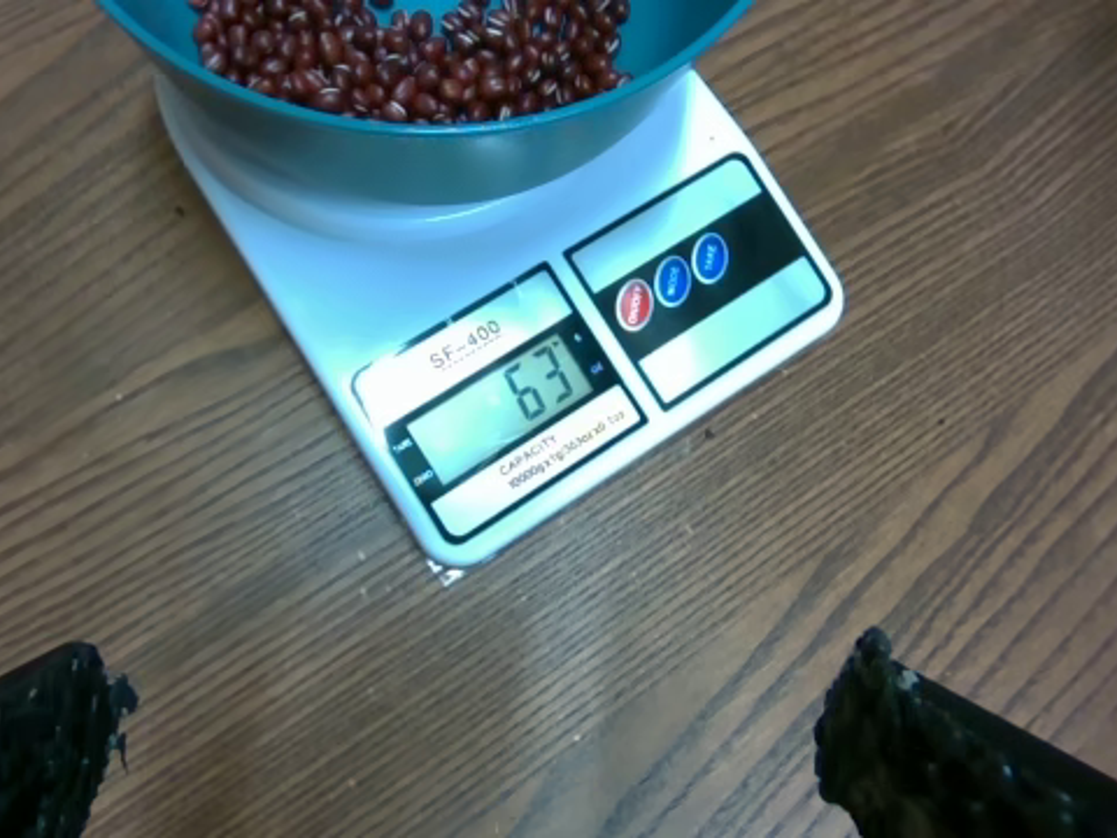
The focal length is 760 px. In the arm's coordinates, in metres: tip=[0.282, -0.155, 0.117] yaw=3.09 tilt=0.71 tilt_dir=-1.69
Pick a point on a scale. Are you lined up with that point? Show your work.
Scale: at (715, 280)
Spot straight below the gripper: (455, 648)
Error right in the image ~ 0.077 m
Error up in the image ~ 0.108 m
Image right, in the arm's axes = (cos(yaw), sin(yaw)) = (cos(3.09), sin(3.09)) = (-0.999, 0.052)
Image up, in the arm's axes = (-sin(yaw), cos(yaw)) = (-0.052, -0.999)
Move = error right * image right + error up * image up = 0.077 * (-0.999, 0.052) + 0.108 * (-0.052, -0.999) = (-0.083, -0.104) m
New position = tip + move = (0.282, -0.155) + (-0.083, -0.104) = (0.199, -0.259) m
Length of the move = sqrt((-0.083)**2 + (-0.104)**2) = 0.133 m
Lined up (within 0.02 m)? 0.133 >= 0.02, so no
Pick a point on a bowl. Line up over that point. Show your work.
Bowl: at (415, 159)
Spot straight below the gripper: (455, 648)
Error right in the image ~ -0.011 m
Error up in the image ~ 0.098 m
Image right, in the arm's axes = (cos(yaw), sin(yaw)) = (cos(3.09), sin(3.09)) = (-0.999, 0.052)
Image up, in the arm's axes = (-sin(yaw), cos(yaw)) = (-0.052, -0.999)
Move = error right * image right + error up * image up = -0.011 * (-0.999, 0.052) + 0.098 * (-0.052, -0.999) = (0.006, -0.098) m
New position = tip + move = (0.282, -0.155) + (0.006, -0.098) = (0.288, -0.253) m
Length of the move = sqrt(0.006**2 + (-0.098)**2) = 0.098 m
Lined up already (within 0.02 m)? 0.098 >= 0.02, so no
